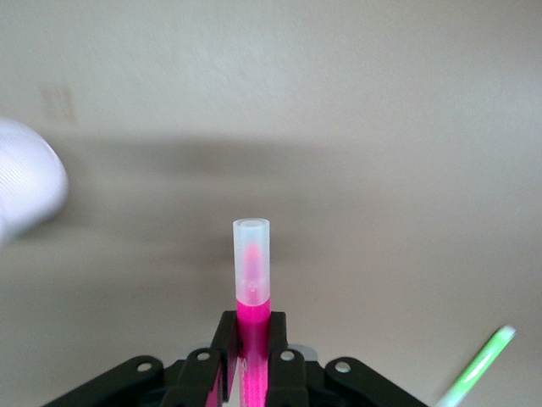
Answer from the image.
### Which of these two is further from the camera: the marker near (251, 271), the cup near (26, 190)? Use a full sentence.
In terms of distance to the camera, between the marker near (251, 271) and the cup near (26, 190) the larger belongs to the cup.

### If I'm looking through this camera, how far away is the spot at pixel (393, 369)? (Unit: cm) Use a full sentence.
The distance from the camera to the spot at pixel (393, 369) is 40.2 cm.

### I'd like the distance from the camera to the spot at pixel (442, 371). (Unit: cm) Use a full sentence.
The range from the camera to the spot at pixel (442, 371) is 41.7 cm.

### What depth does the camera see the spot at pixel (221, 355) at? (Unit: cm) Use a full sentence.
The spot at pixel (221, 355) appears at a camera distance of 12.4 cm.

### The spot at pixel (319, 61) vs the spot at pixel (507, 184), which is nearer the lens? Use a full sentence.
The spot at pixel (319, 61) and the spot at pixel (507, 184) differ in depth, and the closer of them is the spot at pixel (319, 61).

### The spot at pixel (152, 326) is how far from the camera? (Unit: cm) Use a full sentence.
From the lens, the spot at pixel (152, 326) is about 33.5 cm away.

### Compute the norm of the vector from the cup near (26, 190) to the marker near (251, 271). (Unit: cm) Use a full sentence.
The vector from the cup near (26, 190) to the marker near (251, 271) has a length of 18.3 cm.

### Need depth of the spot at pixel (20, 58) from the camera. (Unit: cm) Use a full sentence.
The spot at pixel (20, 58) sits 25.2 cm from the camera.

